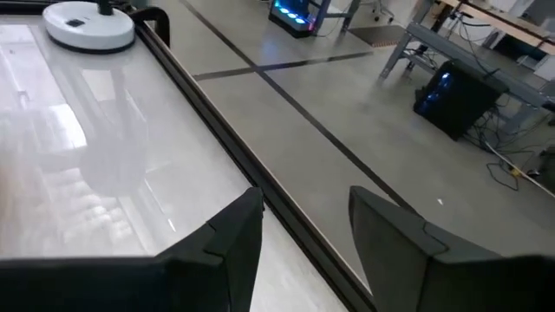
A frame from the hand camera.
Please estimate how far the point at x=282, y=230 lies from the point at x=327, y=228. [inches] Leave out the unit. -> 44.0
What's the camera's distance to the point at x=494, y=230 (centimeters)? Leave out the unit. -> 173.0
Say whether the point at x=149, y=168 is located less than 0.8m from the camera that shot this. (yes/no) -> Yes
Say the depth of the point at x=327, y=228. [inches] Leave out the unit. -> 54.0
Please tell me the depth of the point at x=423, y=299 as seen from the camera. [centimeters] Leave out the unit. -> 6.1
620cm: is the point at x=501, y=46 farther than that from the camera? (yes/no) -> No
